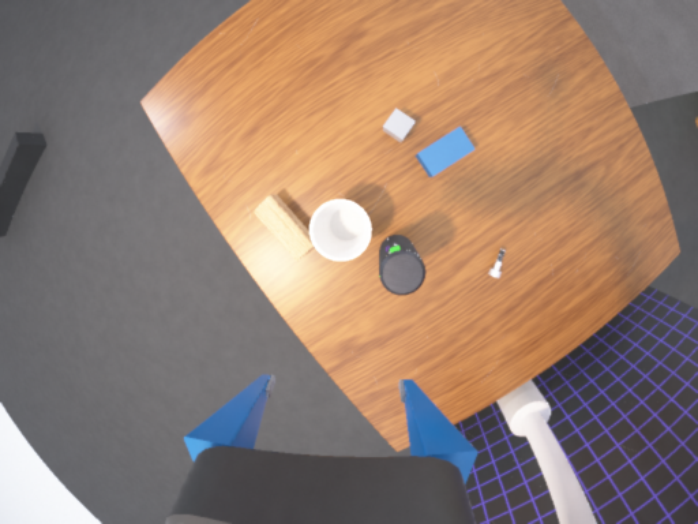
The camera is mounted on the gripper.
distance camera to the cup at 340,229: 0.485 m
distance camera to the bolt at 496,266: 0.465 m
distance camera to the block at 285,225: 0.460 m
distance camera to point 233,195: 0.492 m
